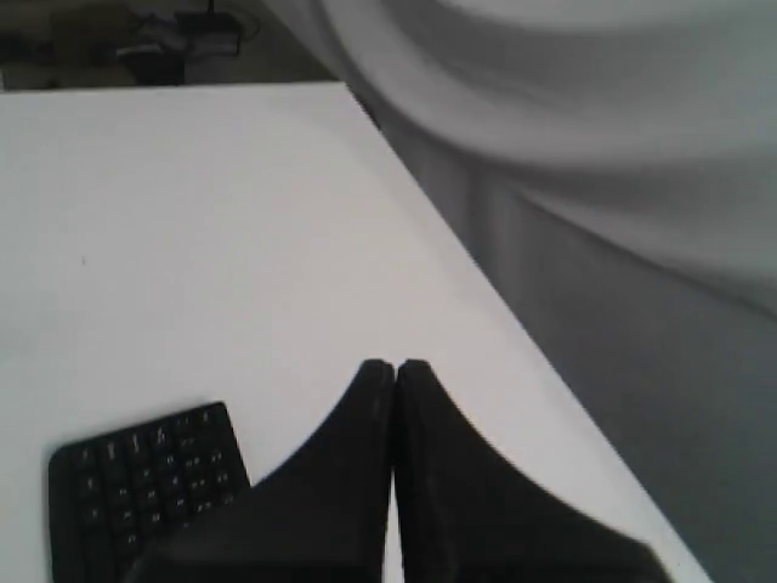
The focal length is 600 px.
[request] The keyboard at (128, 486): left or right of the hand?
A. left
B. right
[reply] A.
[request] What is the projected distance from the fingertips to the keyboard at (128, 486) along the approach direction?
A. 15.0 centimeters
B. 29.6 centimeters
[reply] B.
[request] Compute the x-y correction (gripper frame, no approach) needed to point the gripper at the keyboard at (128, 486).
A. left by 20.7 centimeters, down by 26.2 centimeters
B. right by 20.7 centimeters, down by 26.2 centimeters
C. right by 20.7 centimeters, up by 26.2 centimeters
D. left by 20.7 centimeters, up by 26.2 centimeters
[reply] A.
